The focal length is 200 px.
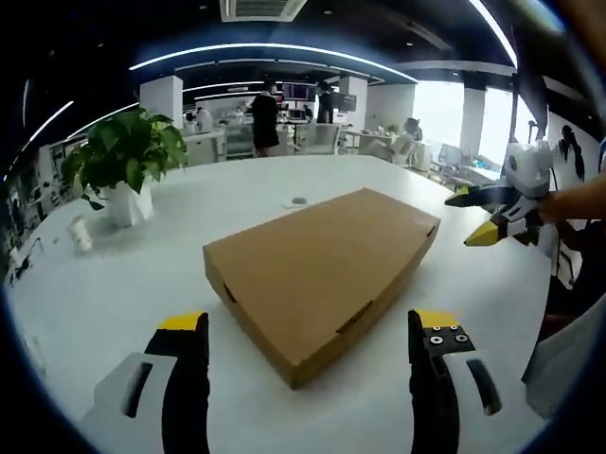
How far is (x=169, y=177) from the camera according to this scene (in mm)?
733

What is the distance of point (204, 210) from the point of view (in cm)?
45.8

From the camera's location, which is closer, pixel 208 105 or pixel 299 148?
pixel 299 148

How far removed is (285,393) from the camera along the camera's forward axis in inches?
5.55

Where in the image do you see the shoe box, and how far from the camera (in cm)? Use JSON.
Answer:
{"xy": [322, 265], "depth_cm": 17.8}

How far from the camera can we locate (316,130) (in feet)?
7.245

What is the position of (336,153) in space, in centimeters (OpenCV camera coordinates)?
(33.8, -92.7, 244.1)

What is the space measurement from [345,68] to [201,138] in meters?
4.610

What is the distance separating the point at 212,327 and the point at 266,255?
4.82 inches

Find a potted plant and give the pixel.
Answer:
[118, 170]

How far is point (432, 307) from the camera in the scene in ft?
0.765

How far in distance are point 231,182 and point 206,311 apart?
0.522m

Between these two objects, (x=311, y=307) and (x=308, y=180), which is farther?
(x=308, y=180)

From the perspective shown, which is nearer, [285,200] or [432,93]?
[285,200]

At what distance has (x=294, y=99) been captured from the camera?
9.364ft

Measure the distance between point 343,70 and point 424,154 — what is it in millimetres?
3430

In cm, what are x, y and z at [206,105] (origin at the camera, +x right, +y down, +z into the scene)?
(-323.0, -376.4, 480.8)

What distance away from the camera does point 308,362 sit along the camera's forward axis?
10.8cm

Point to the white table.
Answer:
[85,312]

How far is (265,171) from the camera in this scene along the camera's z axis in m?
0.758
